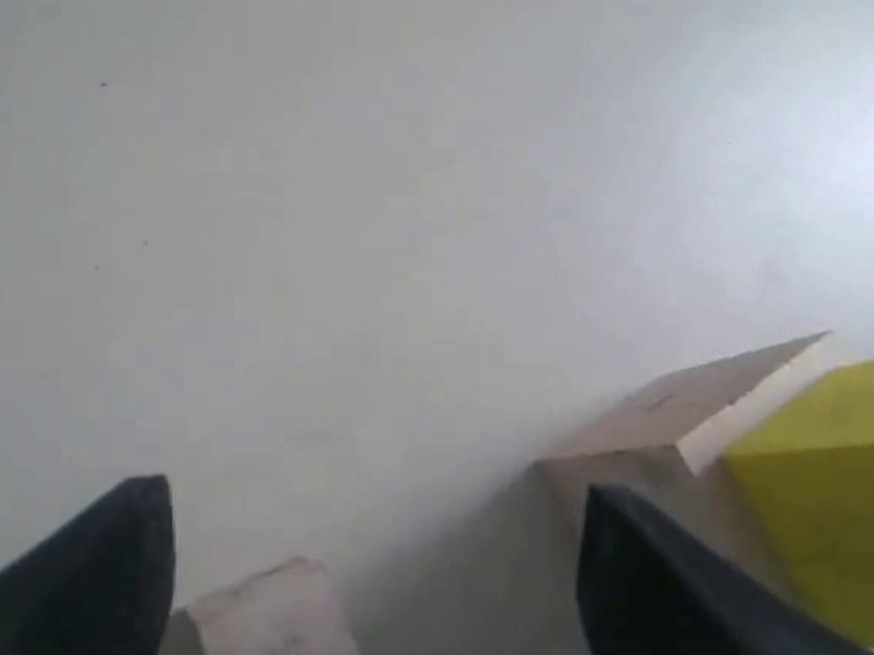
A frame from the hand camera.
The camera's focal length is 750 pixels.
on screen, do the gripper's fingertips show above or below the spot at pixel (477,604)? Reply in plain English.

In the photo, the gripper's fingertips are above the spot at pixel (477,604).

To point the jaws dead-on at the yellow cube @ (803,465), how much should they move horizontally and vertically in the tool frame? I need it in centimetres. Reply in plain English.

In the end effector's frame, pointing the fingers straight at the yellow cube @ (803,465) calls for a shift of 10.8 centimetres to the right and 2.9 centimetres down.

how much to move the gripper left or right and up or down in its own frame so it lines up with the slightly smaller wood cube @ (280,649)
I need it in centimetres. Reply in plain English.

To line the gripper up with the slightly smaller wood cube @ (280,649) in its own frame, it should move 2.9 centimetres to the left and 8.5 centimetres down.

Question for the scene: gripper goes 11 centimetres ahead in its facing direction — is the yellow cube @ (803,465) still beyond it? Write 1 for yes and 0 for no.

0

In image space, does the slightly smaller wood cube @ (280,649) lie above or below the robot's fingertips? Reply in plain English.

The slightly smaller wood cube @ (280,649) appears below the robot's fingertips in the shot.

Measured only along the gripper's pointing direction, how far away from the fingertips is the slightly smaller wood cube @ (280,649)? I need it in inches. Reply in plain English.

The fingertips would draw level with the slightly smaller wood cube @ (280,649) after a forward move of 2.6 inches.

